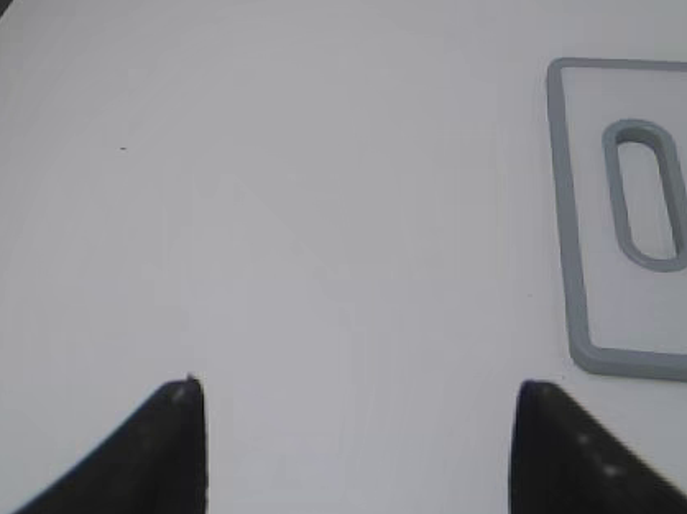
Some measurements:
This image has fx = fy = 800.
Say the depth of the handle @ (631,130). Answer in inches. 18.9
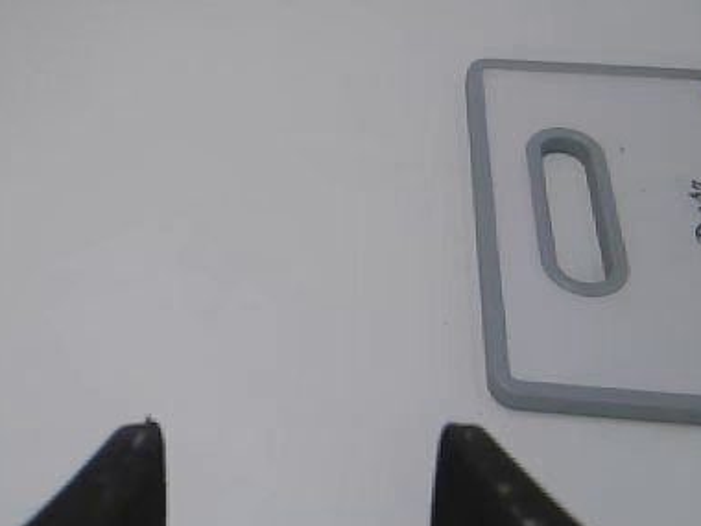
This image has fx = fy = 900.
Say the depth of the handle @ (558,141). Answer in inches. 19.1
